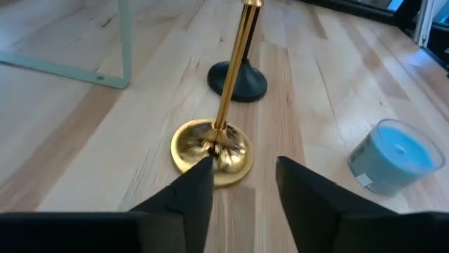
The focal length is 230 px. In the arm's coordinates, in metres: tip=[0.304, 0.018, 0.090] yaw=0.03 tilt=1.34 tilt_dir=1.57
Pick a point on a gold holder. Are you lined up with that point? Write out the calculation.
Gold holder: at (206, 137)
Spot straight below the gripper: (228, 241)
Gap right in the image ~ -0.021 m
Gap up in the image ~ 0.067 m
Image right, in the arm's axes = (cos(yaw), sin(yaw)) = (cos(0.03), sin(0.03)) = (1.000, 0.030)
Image up, in the arm's axes = (-sin(yaw), cos(yaw)) = (-0.030, 1.000)
Move = gap right * image right + gap up * image up = -0.021 * (1.000, 0.030) + 0.067 * (-0.030, 1.000) = (-0.023, 0.066) m
New position = tip + move = (0.304, 0.018) + (-0.023, 0.066) = (0.281, 0.084) m
Distance to move = sqrt((-0.023)**2 + 0.066**2) = 0.070 m
Lined up (within 0.02 m)? 0.070 >= 0.02, so no
